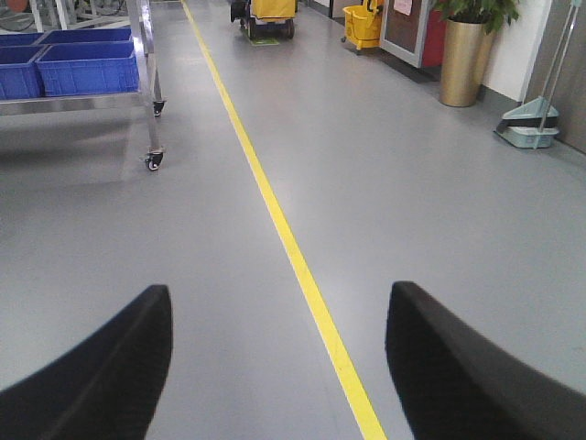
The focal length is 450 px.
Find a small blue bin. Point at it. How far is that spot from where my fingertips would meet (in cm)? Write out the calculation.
Where the fingertips would meet: pixel (283, 311), depth ≈ 12.0 cm
Small blue bin: pixel (98, 68), depth ≈ 206.6 cm
Forward = object depth - fingertip depth = 206.6 - 12.0 = 194.6 cm
Right of the fingertips ≈ -83.4 cm
Down from the fingertips ≈ -62.4 cm
Distance = √(forward² + right² + down²) = √(194.6² + (-83.4)² + (-62.4)²) = 220.7 cm
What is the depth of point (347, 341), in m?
1.379
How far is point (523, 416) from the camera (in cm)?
6.3
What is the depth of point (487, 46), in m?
2.884
